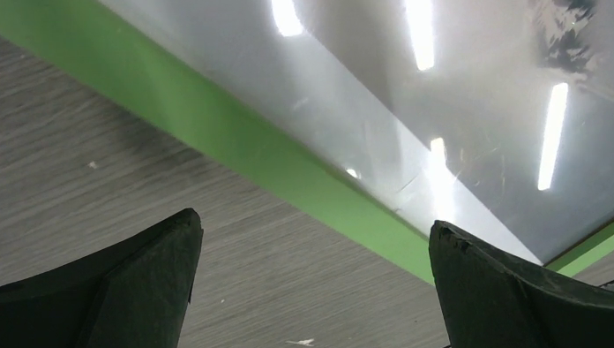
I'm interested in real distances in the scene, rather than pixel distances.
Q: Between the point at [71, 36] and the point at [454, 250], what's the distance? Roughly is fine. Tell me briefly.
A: Roughly 13 cm in a straight line.
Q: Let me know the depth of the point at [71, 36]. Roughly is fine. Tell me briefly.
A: About 11 cm.
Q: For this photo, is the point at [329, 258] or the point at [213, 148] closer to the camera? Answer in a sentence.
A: It's the point at [213, 148].
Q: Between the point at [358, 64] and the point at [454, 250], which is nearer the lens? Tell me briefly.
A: Should be the point at [454, 250].
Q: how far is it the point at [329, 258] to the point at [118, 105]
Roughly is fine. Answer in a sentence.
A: It comes to 13 cm.
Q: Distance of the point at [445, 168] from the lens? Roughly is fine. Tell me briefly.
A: About 18 cm from the camera.
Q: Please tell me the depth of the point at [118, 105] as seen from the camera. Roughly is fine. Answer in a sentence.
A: That's 13 cm.
